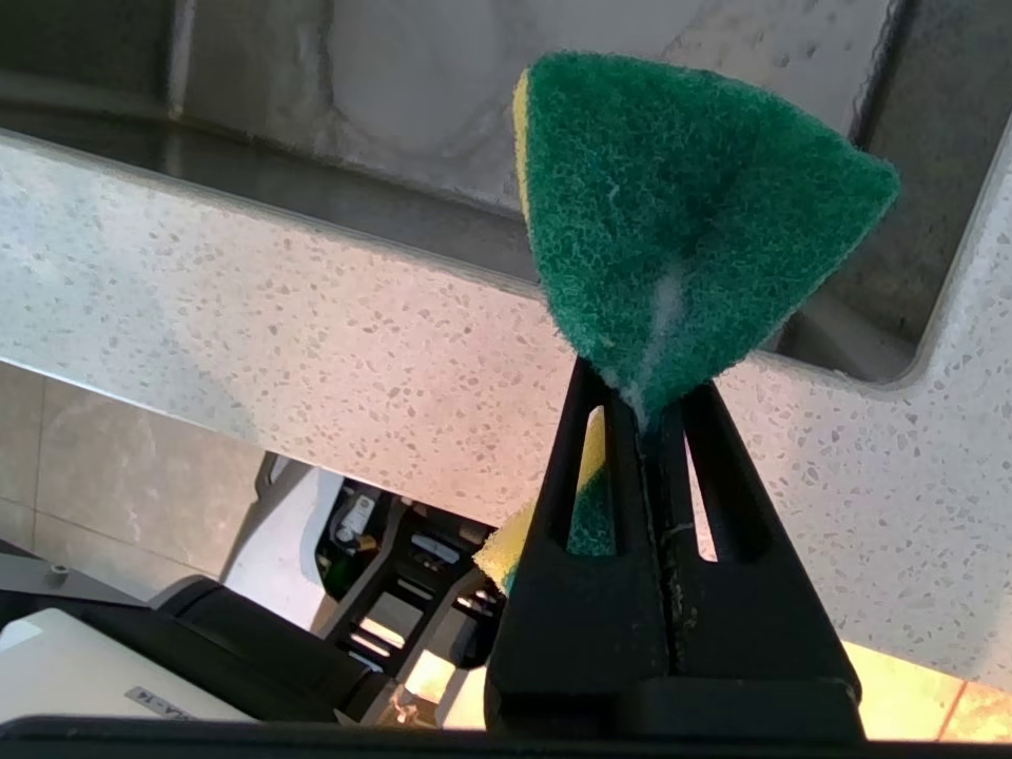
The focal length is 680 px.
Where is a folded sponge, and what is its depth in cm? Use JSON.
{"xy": [686, 211], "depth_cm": 10.1}
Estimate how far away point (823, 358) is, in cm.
28.4
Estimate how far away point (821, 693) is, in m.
0.063
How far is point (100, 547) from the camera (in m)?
1.444
